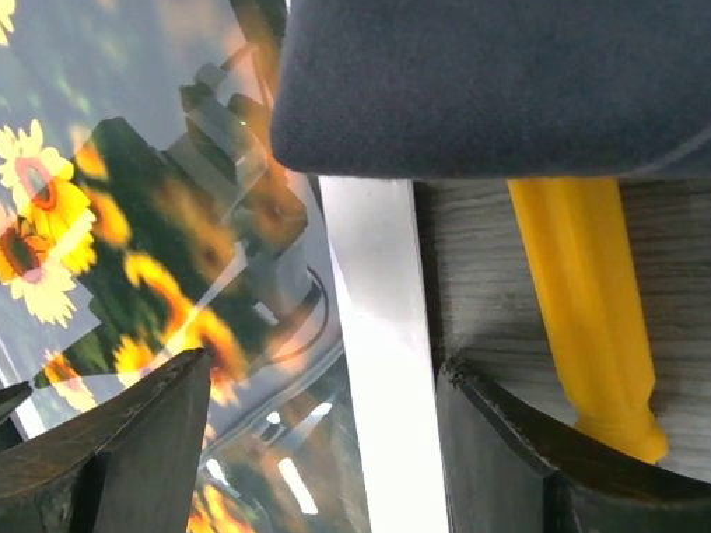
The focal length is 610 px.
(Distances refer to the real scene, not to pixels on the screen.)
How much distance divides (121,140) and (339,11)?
0.132m

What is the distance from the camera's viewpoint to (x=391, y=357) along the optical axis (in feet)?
0.513

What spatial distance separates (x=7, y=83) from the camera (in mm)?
203

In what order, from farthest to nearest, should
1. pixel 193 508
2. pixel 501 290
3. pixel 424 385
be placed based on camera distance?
pixel 193 508
pixel 424 385
pixel 501 290

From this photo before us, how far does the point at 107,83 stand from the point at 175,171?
0.032 metres

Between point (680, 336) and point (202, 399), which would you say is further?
point (202, 399)

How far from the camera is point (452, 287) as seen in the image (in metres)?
0.137

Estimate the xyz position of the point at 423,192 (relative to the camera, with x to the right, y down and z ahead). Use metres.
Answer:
(0.014, -0.016, 0.131)

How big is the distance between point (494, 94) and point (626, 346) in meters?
0.067

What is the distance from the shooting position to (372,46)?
64mm

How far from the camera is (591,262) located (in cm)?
10.2

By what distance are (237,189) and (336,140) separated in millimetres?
101

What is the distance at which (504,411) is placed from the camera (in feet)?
0.339

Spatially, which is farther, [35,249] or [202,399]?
[35,249]

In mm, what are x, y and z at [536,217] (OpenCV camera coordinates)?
(30, -8, 103)

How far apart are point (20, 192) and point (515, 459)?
0.222 metres

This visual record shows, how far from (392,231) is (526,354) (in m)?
0.040

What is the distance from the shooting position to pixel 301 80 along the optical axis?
0.213ft

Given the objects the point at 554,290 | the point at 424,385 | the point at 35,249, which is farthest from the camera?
the point at 35,249

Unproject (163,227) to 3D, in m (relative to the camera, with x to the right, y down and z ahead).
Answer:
(-0.060, -0.012, 0.188)

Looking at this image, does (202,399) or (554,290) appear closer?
(554,290)

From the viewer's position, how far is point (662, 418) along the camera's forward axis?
0.401 ft

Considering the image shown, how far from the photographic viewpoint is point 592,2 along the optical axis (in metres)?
0.060
